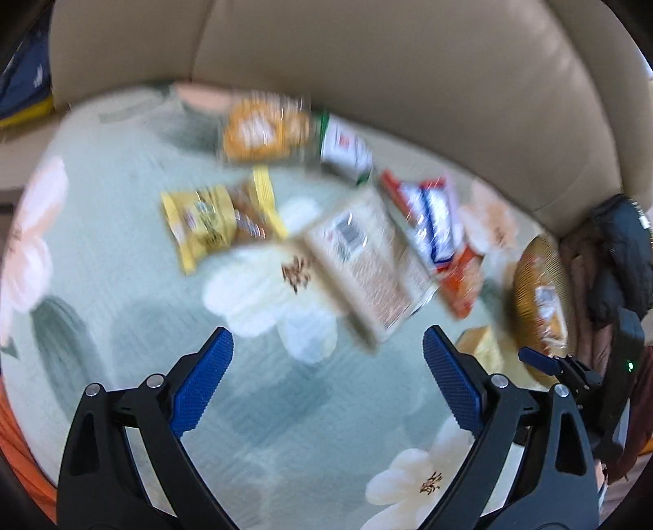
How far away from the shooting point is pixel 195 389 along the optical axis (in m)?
0.072

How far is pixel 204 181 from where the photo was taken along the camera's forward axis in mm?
202

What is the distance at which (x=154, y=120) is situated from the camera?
7.69 inches

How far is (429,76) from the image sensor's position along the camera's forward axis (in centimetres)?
20.3

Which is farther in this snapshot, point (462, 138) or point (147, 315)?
point (462, 138)

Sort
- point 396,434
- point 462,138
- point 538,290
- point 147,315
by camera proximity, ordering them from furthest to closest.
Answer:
1. point 462,138
2. point 538,290
3. point 396,434
4. point 147,315

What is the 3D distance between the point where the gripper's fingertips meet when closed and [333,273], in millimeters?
79

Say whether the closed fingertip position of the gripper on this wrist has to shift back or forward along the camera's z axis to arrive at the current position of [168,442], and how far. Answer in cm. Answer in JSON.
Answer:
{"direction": "back", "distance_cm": 8.8}

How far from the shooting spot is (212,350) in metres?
0.089

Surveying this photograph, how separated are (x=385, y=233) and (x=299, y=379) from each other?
0.146 metres

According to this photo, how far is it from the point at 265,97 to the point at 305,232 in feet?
0.557

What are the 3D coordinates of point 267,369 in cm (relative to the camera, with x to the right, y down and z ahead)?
(-4.4, 8.0, 17.6)

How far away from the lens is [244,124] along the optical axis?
0.197 m

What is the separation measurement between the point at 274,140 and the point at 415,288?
191 mm

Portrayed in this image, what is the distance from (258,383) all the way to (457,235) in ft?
0.917

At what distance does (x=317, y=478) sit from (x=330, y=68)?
38.7 centimetres

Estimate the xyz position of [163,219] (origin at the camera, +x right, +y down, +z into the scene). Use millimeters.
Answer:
(-136, -37, 178)

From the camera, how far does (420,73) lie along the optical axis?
0.202 meters

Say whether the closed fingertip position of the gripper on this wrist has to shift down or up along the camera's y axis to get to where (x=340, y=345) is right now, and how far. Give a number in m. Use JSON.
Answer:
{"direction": "down", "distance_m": 0.034}

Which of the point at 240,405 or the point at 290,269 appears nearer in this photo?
the point at 240,405

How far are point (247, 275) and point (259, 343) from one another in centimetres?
5.4

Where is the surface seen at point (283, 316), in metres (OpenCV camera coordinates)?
(-0.034, 0.042, 0.195)

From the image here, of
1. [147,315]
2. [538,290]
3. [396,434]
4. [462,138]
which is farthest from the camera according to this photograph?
[462,138]

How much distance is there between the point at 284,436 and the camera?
0.526 ft

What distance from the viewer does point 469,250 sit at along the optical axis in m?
0.268

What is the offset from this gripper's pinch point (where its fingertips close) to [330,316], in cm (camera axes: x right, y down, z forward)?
(0.4, 1.0, 7.9)
